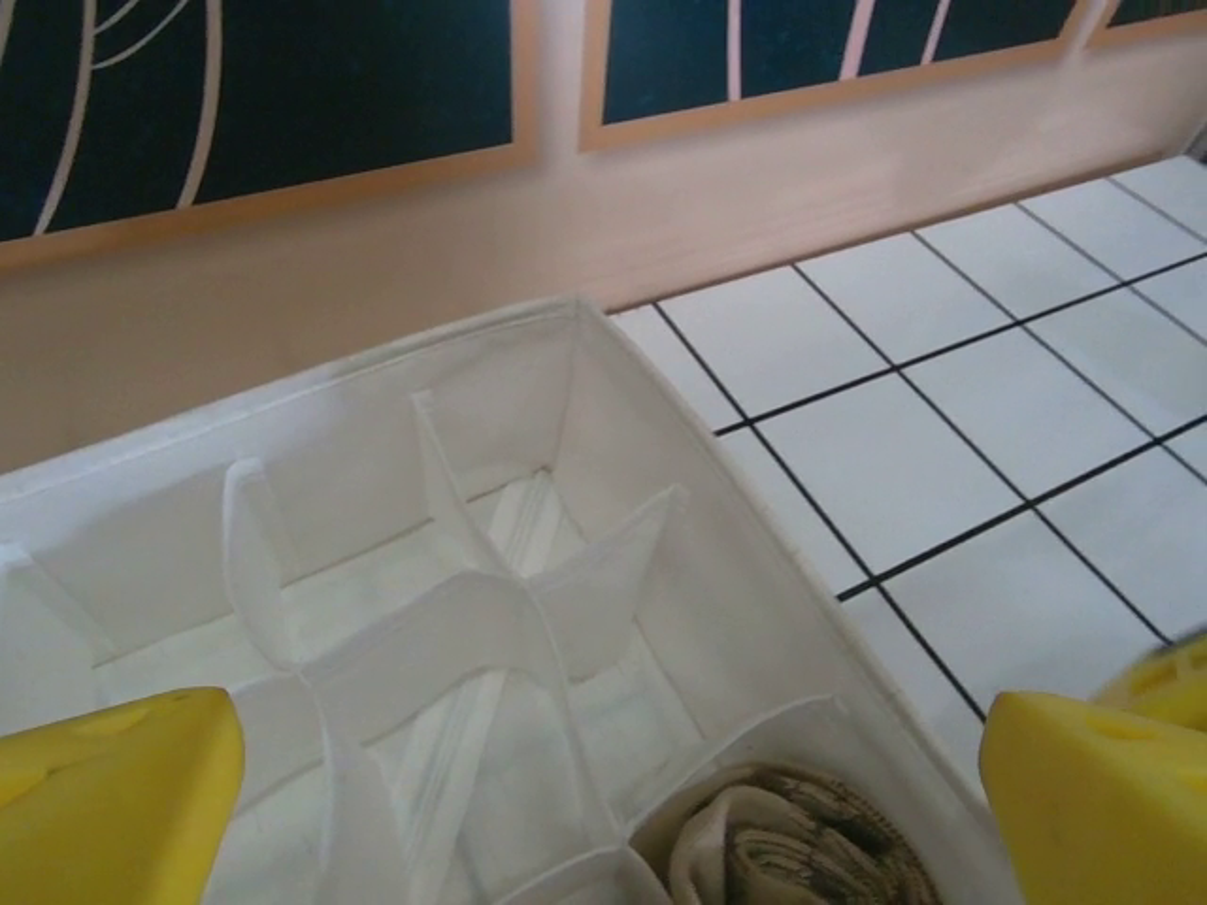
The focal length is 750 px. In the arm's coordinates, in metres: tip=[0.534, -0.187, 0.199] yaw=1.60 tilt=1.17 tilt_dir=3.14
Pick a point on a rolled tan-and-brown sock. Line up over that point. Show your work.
Rolled tan-and-brown sock: at (793, 849)
Going straight down, the gripper lands: below the image
Offset right in the image: about 0.053 m
Offset up in the image: about 0.009 m
Image right, in the arm's axes = (cos(yaw), sin(yaw)) = (cos(1.60), sin(1.60)) = (-0.029, 1.000)
Image up, in the arm's axes = (-sin(yaw), cos(yaw)) = (-1.000, -0.029)
Move = offset right * image right + offset up * image up = 0.053 * (-0.029, 1.000) + 0.009 * (-1.000, -0.029) = (-0.011, 0.053) m
New position = tip + move = (0.534, -0.187) + (-0.011, 0.053) = (0.523, -0.134) m
Length of the move = sqrt((-0.011)^2 + 0.053^2) = 0.054 m
Lined up to begin with (within 0.02 m)? 0.054 >= 0.02, so no
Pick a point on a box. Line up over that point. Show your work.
Box: at (566, 321)
Going straight down, the gripper lands: below the image
Offset right in the image: about -0.008 m
Offset up in the image: about 0.177 m
Image right, in the arm's axes = (cos(yaw), sin(yaw)) = (cos(1.60), sin(1.60)) = (-0.029, 1.000)
Image up, in the arm's axes = (-sin(yaw), cos(yaw)) = (-1.000, -0.029)
Move = offset right * image right + offset up * image up = -0.008 * (-0.029, 1.000) + 0.177 * (-1.000, -0.029) = (-0.177, -0.013) m
New position = tip + move = (0.534, -0.187) + (-0.177, -0.013) = (0.357, -0.200) m
Length of the move = sqrt((-0.177)^2 + (-0.013)^2) = 0.177 m
Lined up to begin with (within 0.02 m)? 0.177 >= 0.02, so no
